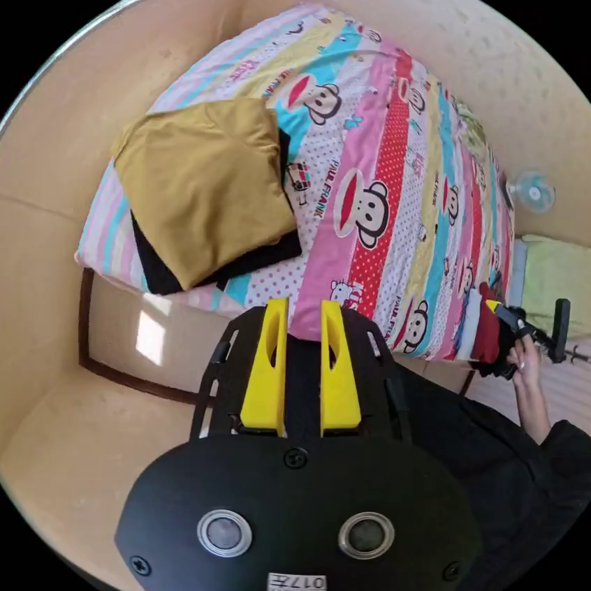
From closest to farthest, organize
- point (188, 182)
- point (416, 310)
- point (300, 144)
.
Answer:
point (188, 182) < point (300, 144) < point (416, 310)

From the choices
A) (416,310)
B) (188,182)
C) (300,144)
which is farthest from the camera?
(416,310)

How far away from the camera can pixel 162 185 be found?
0.22 metres

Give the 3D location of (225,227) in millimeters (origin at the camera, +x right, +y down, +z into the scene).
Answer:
(-106, -104, 280)

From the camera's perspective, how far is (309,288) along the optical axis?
41.6 cm

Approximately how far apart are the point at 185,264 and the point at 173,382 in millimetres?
987

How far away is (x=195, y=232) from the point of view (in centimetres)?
26.1

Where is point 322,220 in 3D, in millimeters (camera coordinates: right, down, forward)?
(58, -167, 416)

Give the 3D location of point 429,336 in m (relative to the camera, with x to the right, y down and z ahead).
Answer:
(0.470, 0.139, 0.582)

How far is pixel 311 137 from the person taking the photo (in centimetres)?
37.9

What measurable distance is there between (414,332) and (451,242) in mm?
398

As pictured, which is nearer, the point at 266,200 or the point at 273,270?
the point at 266,200

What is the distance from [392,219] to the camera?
0.48 meters

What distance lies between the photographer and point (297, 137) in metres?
0.37

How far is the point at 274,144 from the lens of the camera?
0.25 m

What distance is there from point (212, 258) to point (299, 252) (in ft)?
0.57

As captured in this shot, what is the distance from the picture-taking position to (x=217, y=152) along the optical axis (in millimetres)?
228

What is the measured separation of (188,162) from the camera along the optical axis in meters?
0.22

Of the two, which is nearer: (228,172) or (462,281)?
(228,172)

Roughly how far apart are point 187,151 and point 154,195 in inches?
3.09

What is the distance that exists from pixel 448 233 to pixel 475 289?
29.2 centimetres

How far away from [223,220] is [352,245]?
0.30 meters

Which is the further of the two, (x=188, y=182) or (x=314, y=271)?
(x=314, y=271)
